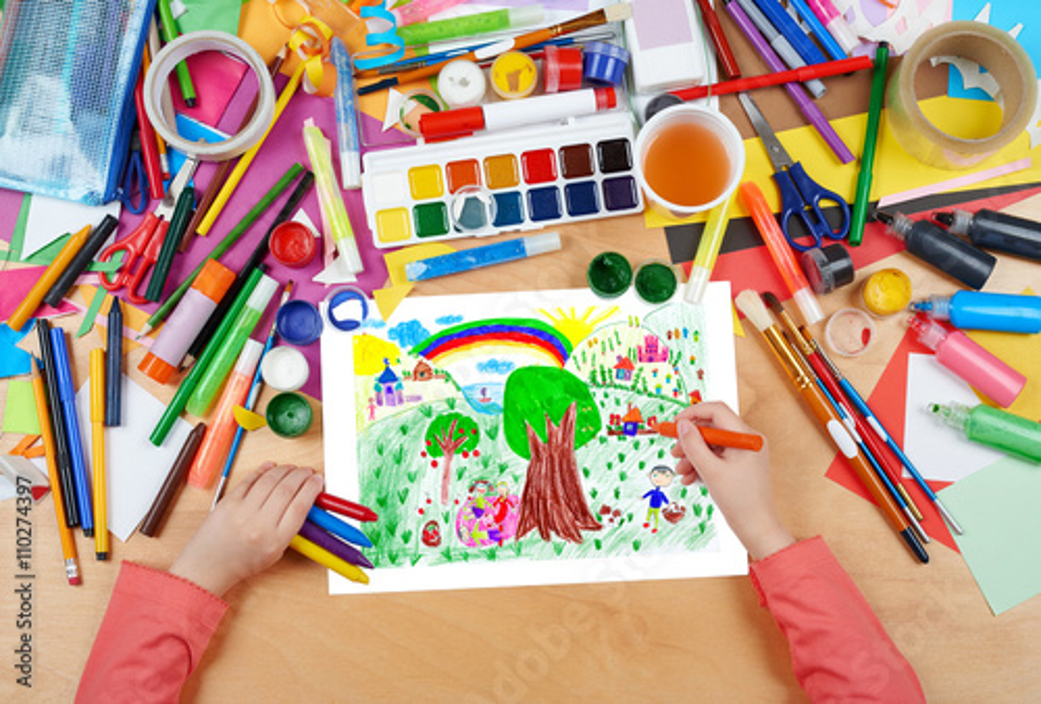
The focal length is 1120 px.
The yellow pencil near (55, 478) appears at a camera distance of 0.801 m.
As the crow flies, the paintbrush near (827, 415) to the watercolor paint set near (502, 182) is 0.287 m.
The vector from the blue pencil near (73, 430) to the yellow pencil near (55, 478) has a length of 0.036 m.
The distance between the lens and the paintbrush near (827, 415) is 0.800 m.
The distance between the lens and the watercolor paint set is 0.816 m.
